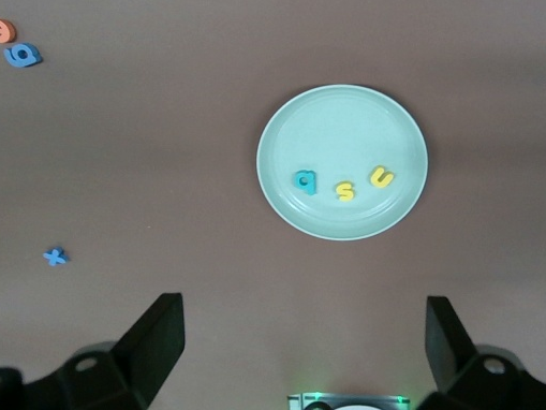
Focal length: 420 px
remaining end effector advance to the blue plate at column 337, row 133, in inches?
Answer: 13.3
For alignment with the blue plate at column 337, row 133, would you move the gripper left or right?
Answer: right
